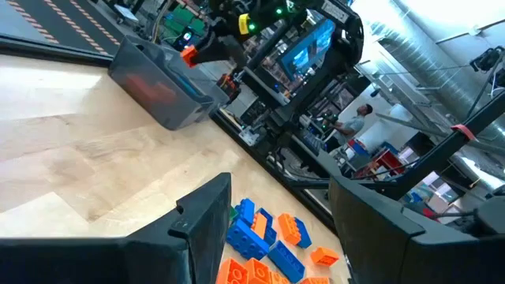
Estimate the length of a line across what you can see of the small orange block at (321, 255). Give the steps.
Physical size ≈ 5.6 cm
Endpoints: (311, 253), (337, 259)
Size in pixels = √((337 − 311)² + (259 − 253)²) = 27 px
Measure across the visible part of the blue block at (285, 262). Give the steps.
Physical size ≈ 3.3 cm
Endpoints: (279, 269), (294, 255)
Size in pixels = √((294 − 279)² + (269 − 255)²) = 21 px
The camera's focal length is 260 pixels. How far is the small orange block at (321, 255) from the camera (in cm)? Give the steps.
Depth = focal length × physical size / size in pixels = 260 × 5.6 / 27 = 53.9 cm
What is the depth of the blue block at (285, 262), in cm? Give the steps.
Depth = focal length × physical size / size in pixels = 260 × 3.3 / 21 = 40.9 cm
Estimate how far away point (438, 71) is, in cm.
436.0
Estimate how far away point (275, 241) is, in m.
0.474
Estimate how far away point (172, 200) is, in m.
0.363
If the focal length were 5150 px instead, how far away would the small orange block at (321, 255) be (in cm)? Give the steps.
Depth = focal length × physical size / size in pixels = 5150 × 5.6 / 27 = 1068.1 cm
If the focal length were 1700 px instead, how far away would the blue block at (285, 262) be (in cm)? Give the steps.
Depth = focal length × physical size / size in pixels = 1700 × 3.3 / 21 = 267.1 cm
